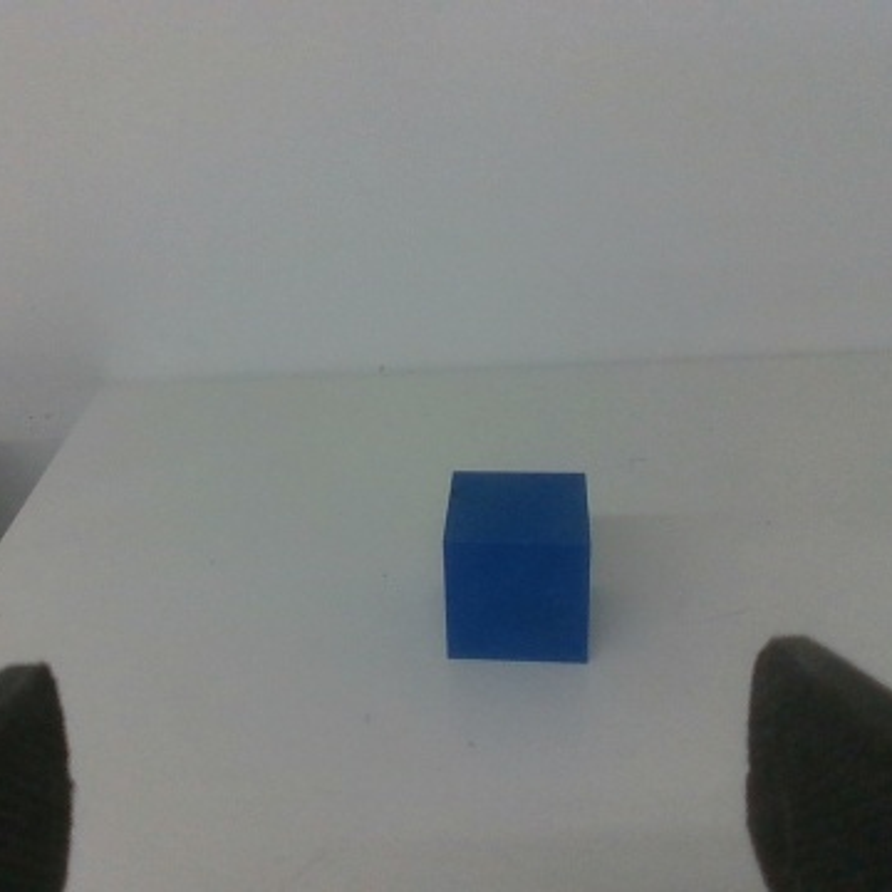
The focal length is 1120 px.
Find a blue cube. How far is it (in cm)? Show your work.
Pixel: (516, 541)
Endpoints: (516, 474), (516, 660)
Apparent span = 660 - 474 = 186 px
True span ≈ 6.9 cm
Depth = focal length · true span / apparent span = 1120 · 6.9 / 186 = 41.5 cm
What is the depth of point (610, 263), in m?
0.619
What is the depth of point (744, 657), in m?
0.403
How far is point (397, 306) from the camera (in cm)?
63.8
